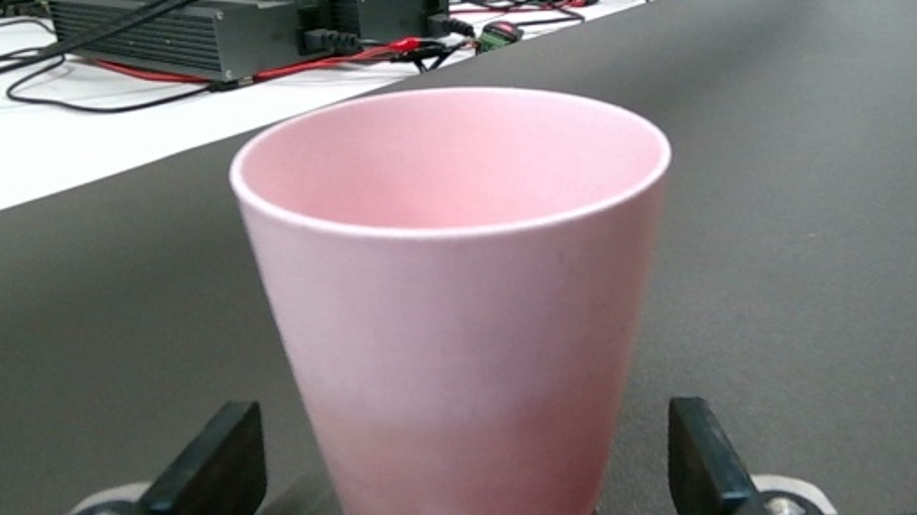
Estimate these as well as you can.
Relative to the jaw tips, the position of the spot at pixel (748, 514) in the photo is lower.
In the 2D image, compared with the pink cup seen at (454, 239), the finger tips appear lower.
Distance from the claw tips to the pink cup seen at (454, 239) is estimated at 0.093 m.
